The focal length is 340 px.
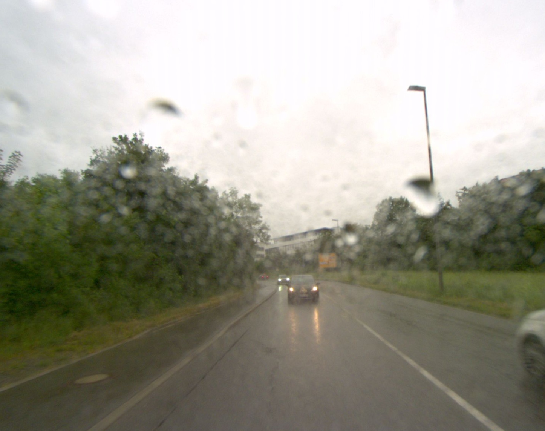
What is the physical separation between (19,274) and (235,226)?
24.9 meters

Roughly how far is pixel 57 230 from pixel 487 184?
120 ft

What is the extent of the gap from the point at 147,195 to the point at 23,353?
31.8ft

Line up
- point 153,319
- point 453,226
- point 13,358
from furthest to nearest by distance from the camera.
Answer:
1. point 453,226
2. point 153,319
3. point 13,358

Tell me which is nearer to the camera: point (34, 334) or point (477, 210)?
point (34, 334)

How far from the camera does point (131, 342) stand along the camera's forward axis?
8908 millimetres

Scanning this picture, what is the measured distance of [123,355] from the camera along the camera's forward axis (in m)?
7.42

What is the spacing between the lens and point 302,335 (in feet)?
28.1

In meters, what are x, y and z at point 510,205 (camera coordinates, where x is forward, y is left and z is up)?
(31.58, -22.67, 0.90)

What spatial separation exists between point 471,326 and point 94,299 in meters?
10.7

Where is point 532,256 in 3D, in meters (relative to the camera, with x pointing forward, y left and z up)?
(28.97, -23.45, -3.62)

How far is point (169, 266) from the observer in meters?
15.5

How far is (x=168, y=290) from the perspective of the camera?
47.6 ft

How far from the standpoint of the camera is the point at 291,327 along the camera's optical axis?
399 inches

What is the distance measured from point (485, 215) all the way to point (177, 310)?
3624 centimetres

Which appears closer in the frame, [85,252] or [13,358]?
[13,358]

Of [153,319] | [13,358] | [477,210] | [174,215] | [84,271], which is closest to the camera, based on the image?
[13,358]

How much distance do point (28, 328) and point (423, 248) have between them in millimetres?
47790

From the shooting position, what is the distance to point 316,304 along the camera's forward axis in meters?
17.7

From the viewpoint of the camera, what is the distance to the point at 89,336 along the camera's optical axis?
8.85 meters

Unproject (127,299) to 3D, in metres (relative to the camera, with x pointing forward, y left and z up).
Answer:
(12.12, 5.05, -3.01)

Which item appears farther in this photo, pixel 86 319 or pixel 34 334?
pixel 86 319

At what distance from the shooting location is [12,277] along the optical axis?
856cm
